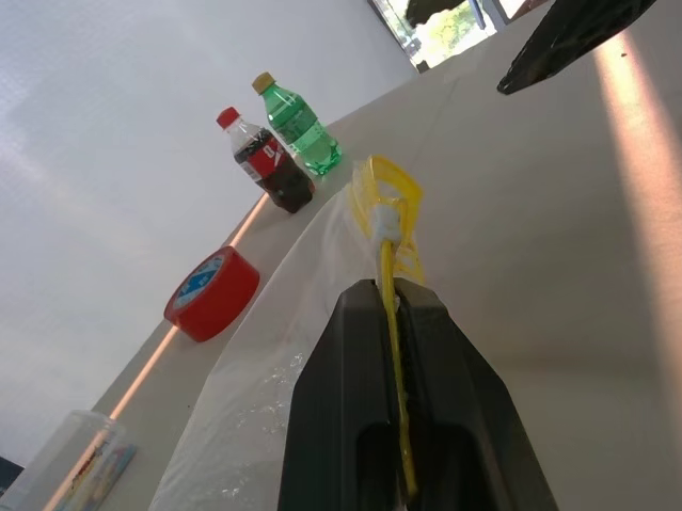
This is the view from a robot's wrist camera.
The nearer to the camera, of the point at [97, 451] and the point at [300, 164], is the point at [97, 451].
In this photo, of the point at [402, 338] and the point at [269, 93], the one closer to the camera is the point at [402, 338].
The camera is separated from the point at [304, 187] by sixty-four centimetres.
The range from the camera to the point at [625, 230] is twenty-two centimetres.
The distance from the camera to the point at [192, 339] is forty-eight centimetres.
